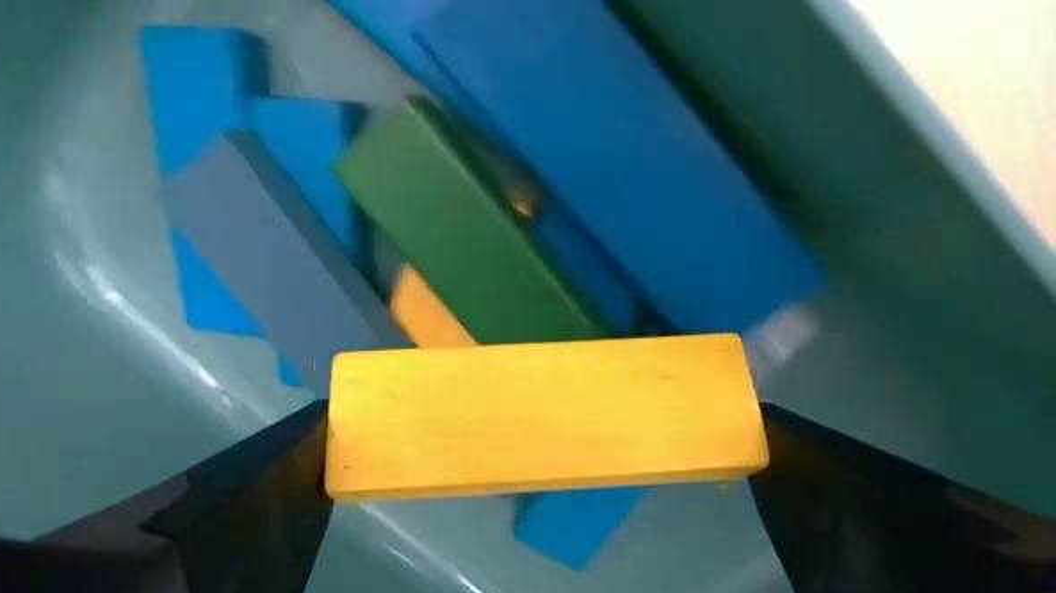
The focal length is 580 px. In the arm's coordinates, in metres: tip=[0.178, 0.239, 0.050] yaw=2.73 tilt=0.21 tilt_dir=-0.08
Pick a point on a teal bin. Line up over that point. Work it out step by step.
Teal bin: at (61, 392)
Going straight down, the gripper lands at: (545, 420)
Error right in the picture ≈ -0.131 m
Error up in the picture ≈ -0.020 m, after correcting for the viewing angle (in raw pixels, the point is above the landing spot)
Picture right, in the arm's axes = (cos(yaw), sin(yaw)) = (cos(2.73), sin(2.73)) = (-0.916, 0.400)
Picture up, in the arm's axes = (-sin(yaw), cos(yaw)) = (-0.400, -0.916)
Move = error right × picture right + error up × picture up = -0.131 × (-0.916, 0.400) + (-0.020) × (-0.400, -0.916) = (0.128, -0.034) m
Target = tip + move = (0.178, 0.239) + (0.128, -0.034) = (0.306, 0.205) m
Length of the move = √(0.128² + (-0.034)²) = 0.132 m
Lined up before the move (within 0.02 m)? 0.132 ≥ 0.02, so no
